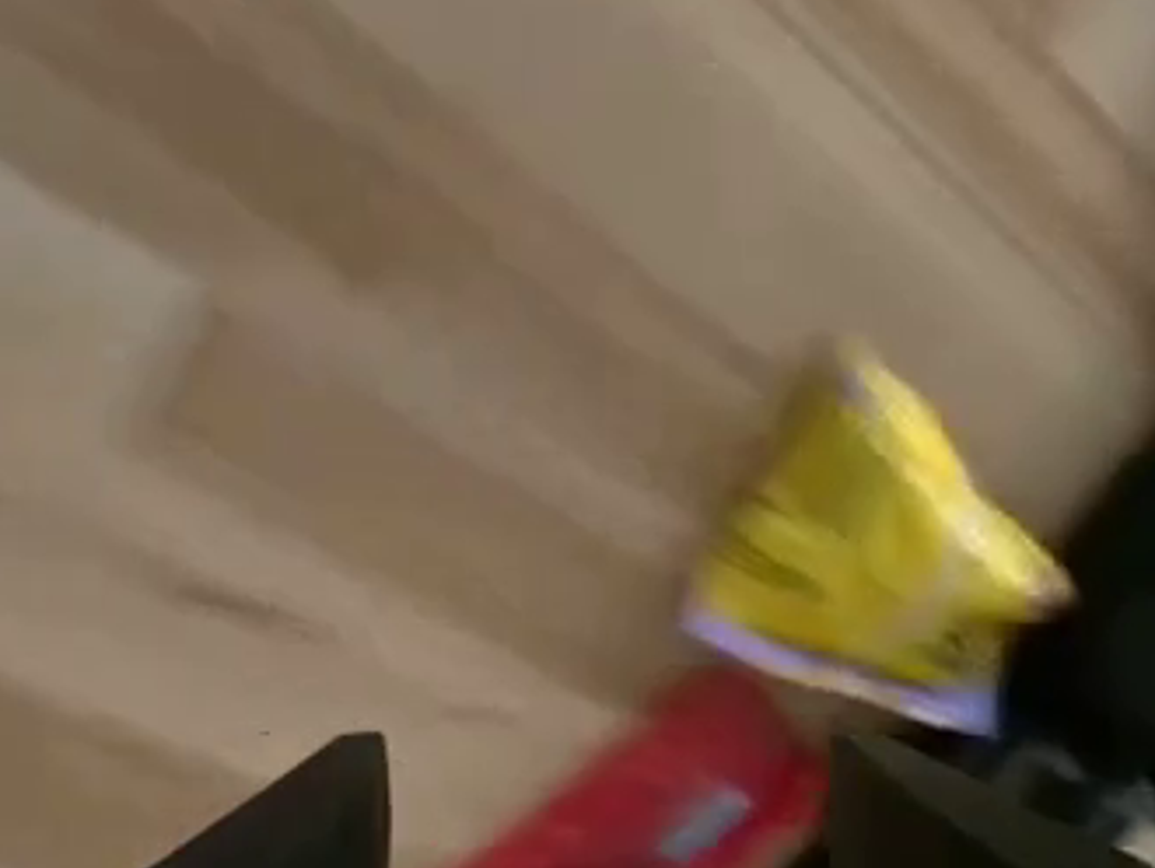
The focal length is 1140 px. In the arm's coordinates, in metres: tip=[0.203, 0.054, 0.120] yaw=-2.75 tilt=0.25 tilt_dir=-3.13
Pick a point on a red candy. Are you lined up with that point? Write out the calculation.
Red candy: pixel (596, 866)
Spot straight below the gripper: (412, 382)
Offset right in the picture ~ 0.043 m
Offset up in the picture ~ -0.129 m
Picture right, in the arm's axes = (cos(yaw), sin(yaw)) = (cos(-2.75), sin(-2.75)) = (-0.924, -0.382)
Picture up, in the arm's axes = (-sin(yaw), cos(yaw)) = (0.382, -0.924)
Move = offset right * picture right + offset up * picture up = 0.043 * (-0.924, -0.382) + (-0.129) * (0.382, -0.924) = (-0.089, 0.103) m
Goal = tip + move = (0.203, 0.054) + (-0.089, 0.103) = (0.114, 0.157) m
Distance to move = sqrt((-0.089)**2 + 0.103**2) = 0.136 m
Lined up (within 0.02 m)? 0.136 >= 0.02, so no
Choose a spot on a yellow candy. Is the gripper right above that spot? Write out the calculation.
Yellow candy: pixel (873, 551)
Spot straight below the gripper: (412, 382)
Offset right in the picture ~ 0.097 m
Offset up in the picture ~ -0.037 m
Picture right, in the arm's axes = (cos(yaw), sin(yaw)) = (cos(-2.75), sin(-2.75)) = (-0.924, -0.382)
Picture up, in the arm's axes = (-sin(yaw), cos(yaw)) = (0.382, -0.924)
Move = offset right * picture right + offset up * picture up = 0.097 * (-0.924, -0.382) + (-0.037) * (0.382, -0.924) = (-0.104, -0.003) m
Goal = tip + move = (0.203, 0.054) + (-0.104, -0.003) = (0.099, 0.051) m
Distance to move = sqrt((-0.104)**2 + (-0.003)**2) = 0.104 m
Lined up (within 0.02 m)? 0.104 >= 0.02, so no
